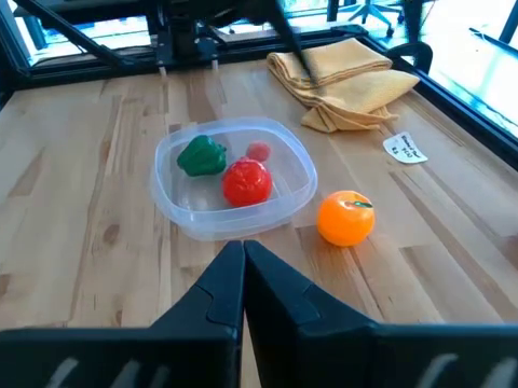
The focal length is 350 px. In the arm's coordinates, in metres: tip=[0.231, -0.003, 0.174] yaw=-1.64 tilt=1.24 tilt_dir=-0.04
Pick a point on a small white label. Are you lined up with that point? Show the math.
Small white label: pixel (403, 148)
Spot straight below the gripper: below the image
Gap right in the image ≈ 0.231 m
Gap up in the image ≈ 0.319 m
Image right, in the arm's axes = (cos(yaw), sin(yaw)) = (cos(-1.64), sin(-1.64)) = (-0.069, -0.998)
Image up, in the arm's axes = (-sin(yaw), cos(yaw)) = (0.998, -0.069)
Move = gap right × image right + gap up × image up = 0.231 × (-0.069, -0.998) + 0.319 × (0.998, -0.069) = (0.302, -0.253) m
Target = tip + move = (0.231, -0.003) + (0.302, -0.253) = (0.533, -0.256) m
Length of the move = √(0.302² + (-0.253)²) = 0.394 m
Lined up (within 0.02 m)? 0.394 ≥ 0.02, so no
